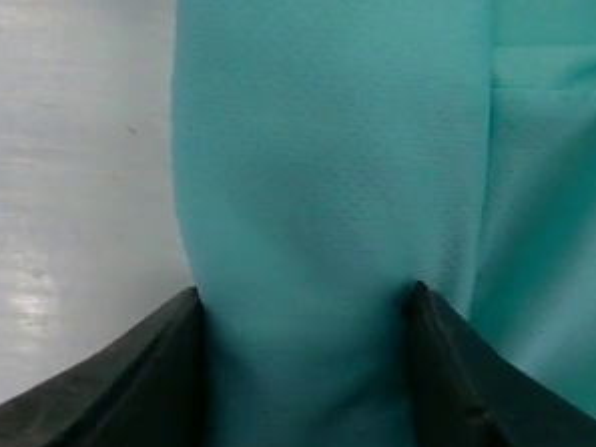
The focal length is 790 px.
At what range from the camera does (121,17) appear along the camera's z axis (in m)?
0.149

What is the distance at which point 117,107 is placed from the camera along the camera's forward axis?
152 millimetres

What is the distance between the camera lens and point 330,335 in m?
0.131

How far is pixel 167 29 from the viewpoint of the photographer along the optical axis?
149 millimetres

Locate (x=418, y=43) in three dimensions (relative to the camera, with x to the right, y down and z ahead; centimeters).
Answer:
(1.9, -2.9, 12.5)

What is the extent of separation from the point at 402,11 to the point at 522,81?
31 mm

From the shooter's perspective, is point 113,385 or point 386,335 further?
point 386,335

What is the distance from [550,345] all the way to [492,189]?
0.033 meters

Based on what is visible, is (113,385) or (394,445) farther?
(394,445)

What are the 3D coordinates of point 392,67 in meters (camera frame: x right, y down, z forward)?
(0.015, -0.025, 0.125)

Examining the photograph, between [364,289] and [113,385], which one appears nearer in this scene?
[113,385]

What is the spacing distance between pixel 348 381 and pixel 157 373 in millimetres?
39

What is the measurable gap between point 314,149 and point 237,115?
1.3cm

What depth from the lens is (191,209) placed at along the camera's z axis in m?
0.131

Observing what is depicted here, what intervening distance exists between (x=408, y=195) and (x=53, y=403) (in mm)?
64

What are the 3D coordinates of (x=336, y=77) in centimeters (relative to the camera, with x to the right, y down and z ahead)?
(0.6, -2.3, 12.4)

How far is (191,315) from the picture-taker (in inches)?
5.18

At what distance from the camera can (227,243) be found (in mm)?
129

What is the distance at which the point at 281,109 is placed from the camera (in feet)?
0.410

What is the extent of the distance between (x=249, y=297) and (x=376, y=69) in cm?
4.2

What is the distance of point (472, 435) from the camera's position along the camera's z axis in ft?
0.266
